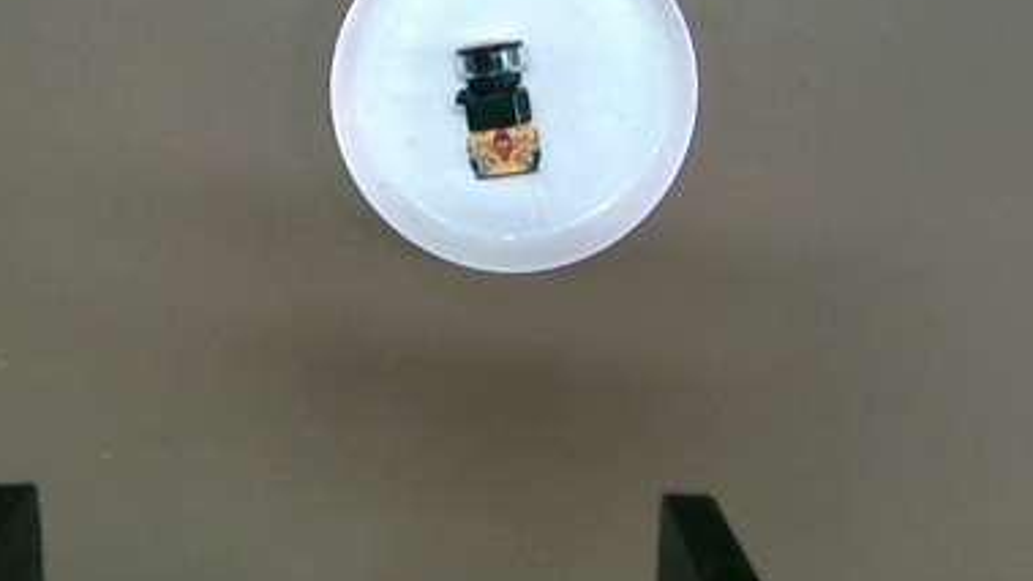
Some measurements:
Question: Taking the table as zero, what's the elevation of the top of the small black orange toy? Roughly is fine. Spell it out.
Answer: two centimetres

